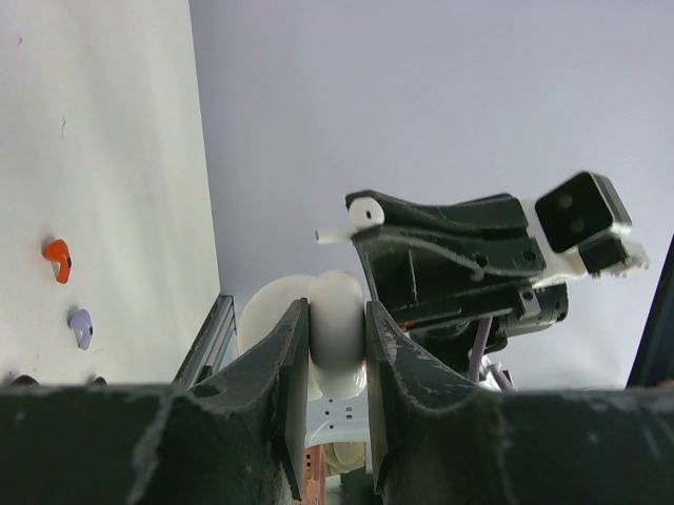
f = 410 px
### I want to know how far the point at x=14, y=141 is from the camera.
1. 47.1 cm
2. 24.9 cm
2.

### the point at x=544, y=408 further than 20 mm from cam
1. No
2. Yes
2.

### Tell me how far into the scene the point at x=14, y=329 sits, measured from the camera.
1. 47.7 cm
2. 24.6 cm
2.

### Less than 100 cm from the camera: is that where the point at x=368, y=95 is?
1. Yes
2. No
1.

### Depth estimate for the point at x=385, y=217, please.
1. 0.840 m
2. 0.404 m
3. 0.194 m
3.

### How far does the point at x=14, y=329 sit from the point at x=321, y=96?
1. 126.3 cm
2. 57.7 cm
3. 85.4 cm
2.

